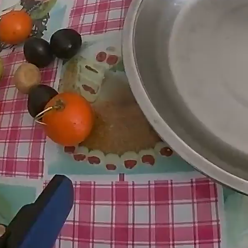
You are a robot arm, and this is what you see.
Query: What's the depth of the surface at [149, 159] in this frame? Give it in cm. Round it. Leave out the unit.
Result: 17
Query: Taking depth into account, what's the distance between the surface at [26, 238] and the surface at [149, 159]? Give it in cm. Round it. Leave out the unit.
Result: 11
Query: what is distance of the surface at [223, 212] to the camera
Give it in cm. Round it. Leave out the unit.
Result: 14
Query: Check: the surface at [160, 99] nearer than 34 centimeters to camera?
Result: yes
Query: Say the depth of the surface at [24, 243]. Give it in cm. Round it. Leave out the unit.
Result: 7
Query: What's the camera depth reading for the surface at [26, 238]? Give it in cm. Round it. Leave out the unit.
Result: 7
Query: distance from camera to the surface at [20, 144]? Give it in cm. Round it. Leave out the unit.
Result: 20
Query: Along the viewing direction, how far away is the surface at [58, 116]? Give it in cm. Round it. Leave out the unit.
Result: 16
